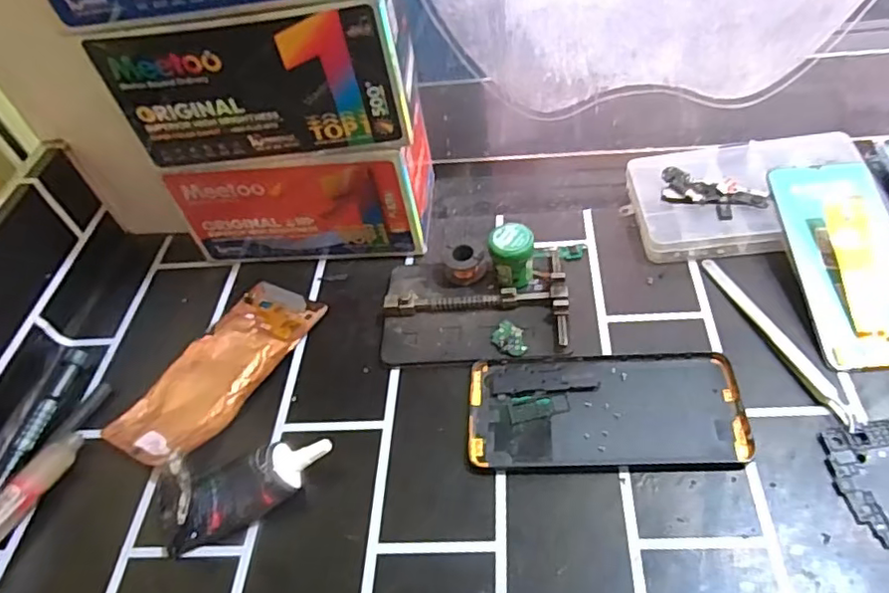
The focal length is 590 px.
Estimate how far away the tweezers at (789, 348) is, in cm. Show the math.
Opposite edges: (701, 260), (857, 427)
Real size parallel to the image plane ≈ 14.6 cm
Size in the image = √((857 - 701)² + (427 - 260)²) = 229 px
Distance from the camera = focal length × real size / size in the image = 590 × 14.6 / 229 = 37.6 cm
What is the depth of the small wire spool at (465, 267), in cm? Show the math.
Opposite edges: (443, 264), (488, 264)
Real size parallel to the image plane ≈ 3.2 cm
Size in the image = 488 - 443 = 45 px
Distance from the camera = focal length × real size / size in the image = 590 × 3.2 / 45 = 42.0 cm
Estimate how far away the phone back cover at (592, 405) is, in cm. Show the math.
Opposite edges: (468, 415), (745, 410)
Real size parallel to the image plane ≈ 17.0 cm
Size in the image = √((745 - 468)² + (415 - 410)²) = 277 px
Distance from the camera = focal length × real size / size in the image = 590 × 17.0 / 277 = 36.2 cm
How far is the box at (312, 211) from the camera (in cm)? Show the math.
Opposite edges: (186, 222), (431, 197)
Real size parallel to the image plane ≈ 19.1 cm
Size in the image = √((431 - 186)² + (222 - 197)²) = 246 px
Distance from the camera = focal length × real size / size in the image = 590 × 19.1 / 246 = 45.8 cm
